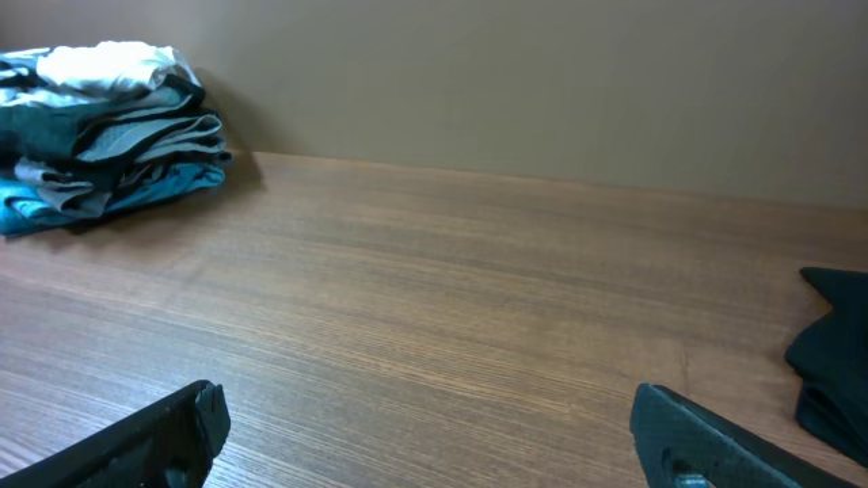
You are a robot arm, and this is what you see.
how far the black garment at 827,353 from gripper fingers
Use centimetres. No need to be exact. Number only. 36
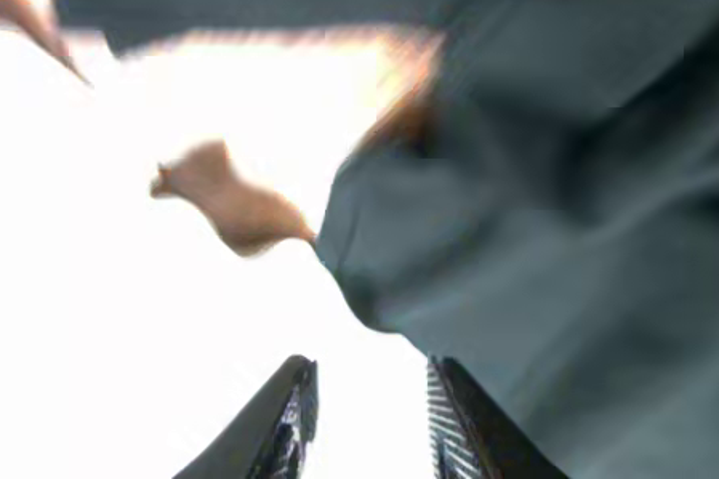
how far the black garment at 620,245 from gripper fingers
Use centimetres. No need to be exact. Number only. 9
